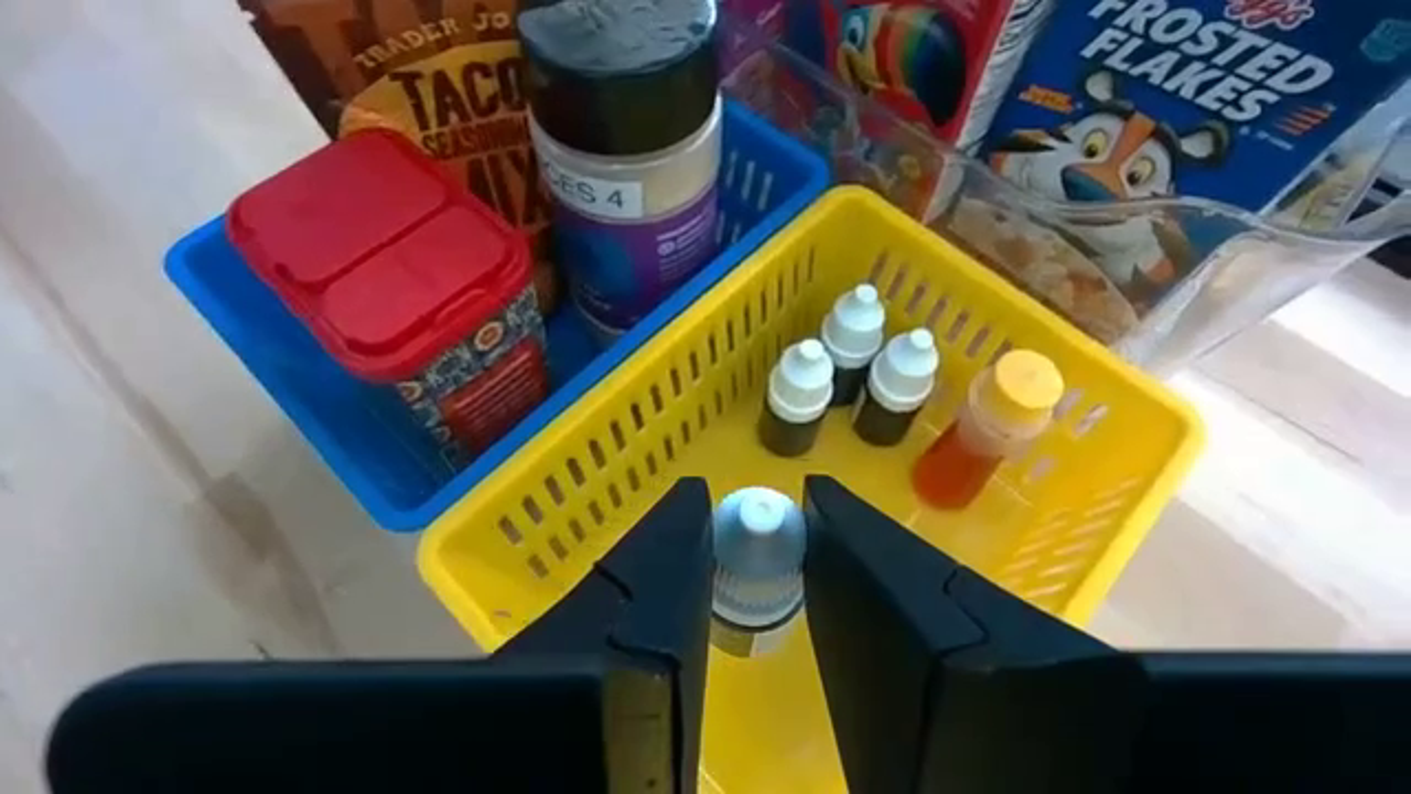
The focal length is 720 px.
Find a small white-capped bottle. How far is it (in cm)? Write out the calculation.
Pixel: (905, 367)
Opposite edges: (870, 377), (926, 396)
Apparent span = √((926 - 870)² + (396 - 377)²) = 59 px
Actual span ≈ 1.6 cm
Depth = focal length · actual span / apparent span = 720 · 1.6 / 59 = 19.5 cm
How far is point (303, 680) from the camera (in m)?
0.04
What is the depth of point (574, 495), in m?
0.18
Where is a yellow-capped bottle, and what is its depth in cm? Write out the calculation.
Pixel: (1017, 389)
Opposite edges: (961, 403), (1011, 454)
Apparent span = √((1011 - 961)² + (454 - 403)²) = 71 px
Actual span ≈ 1.7 cm
Depth = focal length · actual span / apparent span = 720 · 1.7 / 71 = 17.2 cm
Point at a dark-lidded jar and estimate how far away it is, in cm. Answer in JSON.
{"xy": [620, 54], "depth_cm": 14.6}
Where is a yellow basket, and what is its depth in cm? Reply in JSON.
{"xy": [1050, 530], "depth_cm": 19.2}
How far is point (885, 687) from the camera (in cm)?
7.1
